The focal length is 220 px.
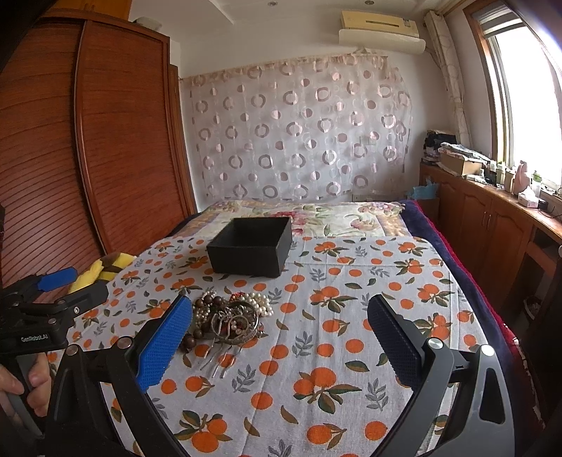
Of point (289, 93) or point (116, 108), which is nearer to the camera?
point (116, 108)

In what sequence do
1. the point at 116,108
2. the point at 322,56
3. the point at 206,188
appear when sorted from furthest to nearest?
the point at 206,188 → the point at 322,56 → the point at 116,108

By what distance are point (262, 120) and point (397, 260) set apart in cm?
201.2

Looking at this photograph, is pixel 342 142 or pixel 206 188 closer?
pixel 342 142

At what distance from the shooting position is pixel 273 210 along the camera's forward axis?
56.89 inches

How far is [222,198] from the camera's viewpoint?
7.752 ft

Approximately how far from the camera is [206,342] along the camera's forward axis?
0.794 feet

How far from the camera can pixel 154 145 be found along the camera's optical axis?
3.441 ft

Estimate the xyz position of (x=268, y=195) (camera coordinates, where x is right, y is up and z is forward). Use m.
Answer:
(-0.117, 0.444, 2.265)

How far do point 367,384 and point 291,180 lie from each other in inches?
83.45

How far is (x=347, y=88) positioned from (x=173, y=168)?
1.69m

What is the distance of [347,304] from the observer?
28.0 centimetres

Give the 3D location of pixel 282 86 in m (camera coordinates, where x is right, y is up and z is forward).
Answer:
(0.025, 1.464, 1.731)

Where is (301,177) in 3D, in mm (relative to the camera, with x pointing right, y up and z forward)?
(222, 605, 2127)

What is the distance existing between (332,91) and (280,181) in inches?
42.54

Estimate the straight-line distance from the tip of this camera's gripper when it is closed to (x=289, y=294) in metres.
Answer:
0.19

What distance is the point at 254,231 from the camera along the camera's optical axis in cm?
46.1

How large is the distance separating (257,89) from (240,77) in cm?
23.9

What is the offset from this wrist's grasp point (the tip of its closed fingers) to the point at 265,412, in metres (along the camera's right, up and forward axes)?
(-0.015, -0.131, 0.028)

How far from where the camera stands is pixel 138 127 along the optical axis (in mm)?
894

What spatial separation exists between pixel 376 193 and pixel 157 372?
2.27m

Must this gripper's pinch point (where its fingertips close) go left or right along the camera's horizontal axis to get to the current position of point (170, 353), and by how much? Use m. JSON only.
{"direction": "left", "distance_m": 0.050}

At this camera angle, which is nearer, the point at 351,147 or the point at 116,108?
the point at 116,108

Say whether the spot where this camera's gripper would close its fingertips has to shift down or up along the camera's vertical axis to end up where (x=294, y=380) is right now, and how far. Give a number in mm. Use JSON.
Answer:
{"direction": "down", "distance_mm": 112}

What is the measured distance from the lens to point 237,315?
10.14 inches

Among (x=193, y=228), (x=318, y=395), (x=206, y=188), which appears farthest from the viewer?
(x=206, y=188)

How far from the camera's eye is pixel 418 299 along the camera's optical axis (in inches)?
10.20
